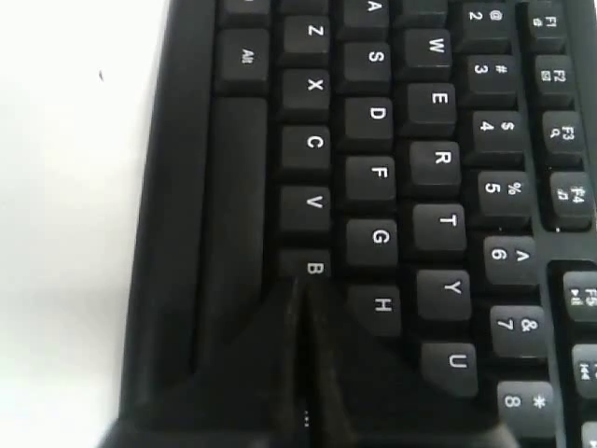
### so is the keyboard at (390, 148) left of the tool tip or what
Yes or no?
no

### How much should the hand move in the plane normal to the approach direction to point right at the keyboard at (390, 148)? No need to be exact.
It's 3 centimeters right and 4 centimeters up in the gripper's frame.

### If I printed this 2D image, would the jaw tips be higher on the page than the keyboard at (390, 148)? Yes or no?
No.

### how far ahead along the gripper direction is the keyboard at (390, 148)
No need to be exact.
Around 3 centimeters forward.

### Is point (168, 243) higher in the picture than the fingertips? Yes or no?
Yes.

